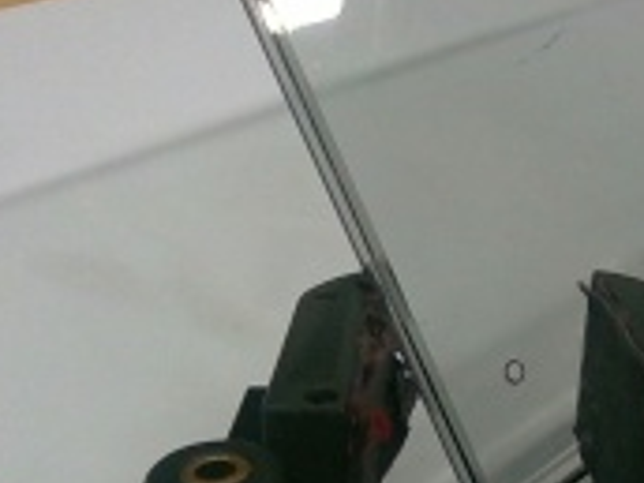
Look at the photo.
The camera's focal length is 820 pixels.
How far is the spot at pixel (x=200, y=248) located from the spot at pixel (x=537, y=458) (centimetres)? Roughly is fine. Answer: Looks like 12 centimetres.
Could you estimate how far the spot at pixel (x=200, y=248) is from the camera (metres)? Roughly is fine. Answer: I'd say 0.20 metres.
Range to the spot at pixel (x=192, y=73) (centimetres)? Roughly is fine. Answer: Depth: 26 centimetres.
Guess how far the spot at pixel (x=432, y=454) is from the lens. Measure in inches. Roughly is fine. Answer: Roughly 6 inches from the viewpoint.
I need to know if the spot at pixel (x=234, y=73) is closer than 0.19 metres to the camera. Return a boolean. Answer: false
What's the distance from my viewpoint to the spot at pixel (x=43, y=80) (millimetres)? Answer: 251 millimetres from the camera.
